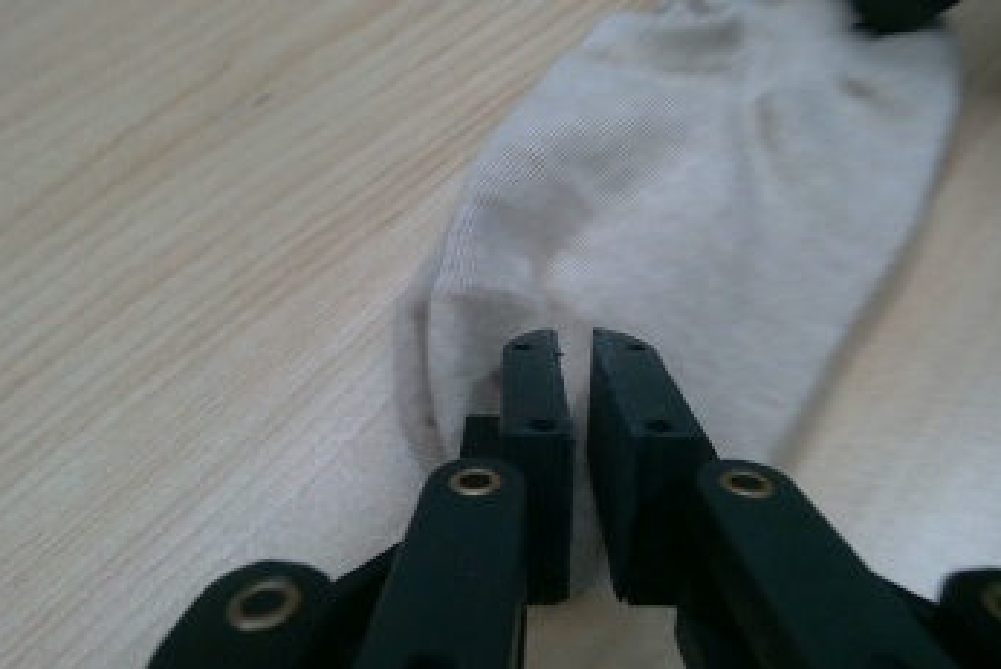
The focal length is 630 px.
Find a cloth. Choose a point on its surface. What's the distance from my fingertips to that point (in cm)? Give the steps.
Where the fingertips would meet: pixel (565, 389), depth ≈ 11.4 cm
Cloth: pixel (701, 181), depth ≈ 14.1 cm
Ahead = object depth − fingertip depth = 14.1 − 11.4 = 2.7 cm
Right of the fingertips ≈ 3.3 cm
Down from the fingertips ≈ -4.5 cm
Straight-line distance = √(ahead² + right² + down²) = √(2.7² + 3.3² + (-4.5)²) = 6.2 cm
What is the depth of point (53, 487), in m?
0.126
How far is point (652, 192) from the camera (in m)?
0.141
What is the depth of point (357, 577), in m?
0.067
